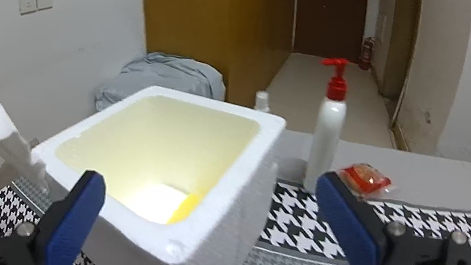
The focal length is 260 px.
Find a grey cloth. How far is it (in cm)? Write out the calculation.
Position in the image: (156, 69)
Edge pixels: (103, 83), (220, 73)
Apparent span = sqrt((220 - 103)^2 + (83 - 73)^2) = 117 px
Actual span: about 66.5 cm
Distance = focal length * actual span / apparent span = 260 * 66.5 / 117 = 147.8 cm
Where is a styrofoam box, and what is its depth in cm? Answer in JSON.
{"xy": [163, 146], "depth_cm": 32.4}
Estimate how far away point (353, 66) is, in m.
3.26
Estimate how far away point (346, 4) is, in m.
3.14
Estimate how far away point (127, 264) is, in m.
0.15
